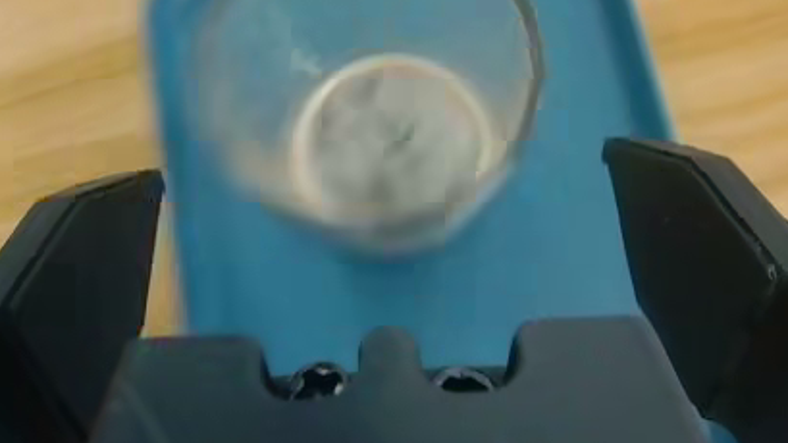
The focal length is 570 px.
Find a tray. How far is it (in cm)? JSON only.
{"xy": [540, 257], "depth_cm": 19.0}
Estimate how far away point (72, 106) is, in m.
0.21
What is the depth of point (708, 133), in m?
0.19
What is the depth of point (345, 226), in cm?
19.7
